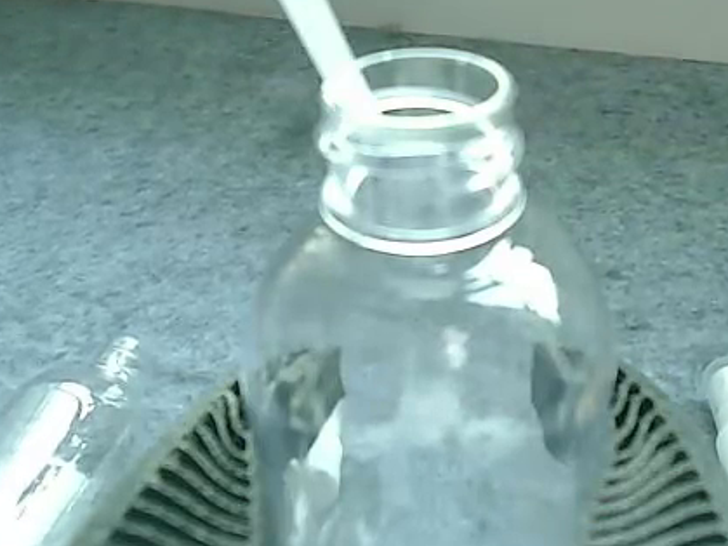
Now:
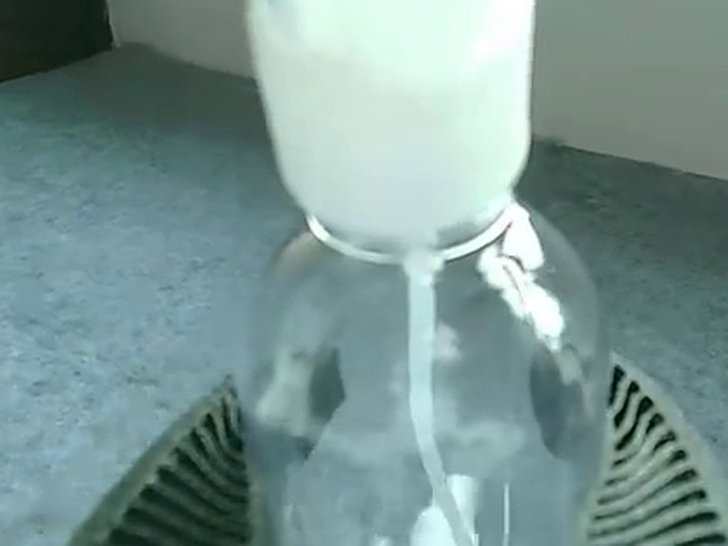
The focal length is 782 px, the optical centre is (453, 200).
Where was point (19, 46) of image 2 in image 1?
out of view
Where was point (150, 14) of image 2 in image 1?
out of view
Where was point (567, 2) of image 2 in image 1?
out of view
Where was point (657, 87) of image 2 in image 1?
out of view
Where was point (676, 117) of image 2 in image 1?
out of view
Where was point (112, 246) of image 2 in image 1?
out of view
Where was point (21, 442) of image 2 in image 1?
out of view
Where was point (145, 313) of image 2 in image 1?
out of view
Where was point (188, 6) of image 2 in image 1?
out of view
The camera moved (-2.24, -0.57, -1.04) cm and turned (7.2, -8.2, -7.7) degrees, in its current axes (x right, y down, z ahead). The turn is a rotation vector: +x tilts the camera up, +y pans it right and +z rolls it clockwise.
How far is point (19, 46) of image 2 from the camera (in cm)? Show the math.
Match in image 1: out of view, so can't triangulate
Estimated depth ≈ 69.6 cm
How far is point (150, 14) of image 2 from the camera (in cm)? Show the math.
Match in image 1: out of view, so can't triangulate
Estimated depth ≈ 71.6 cm
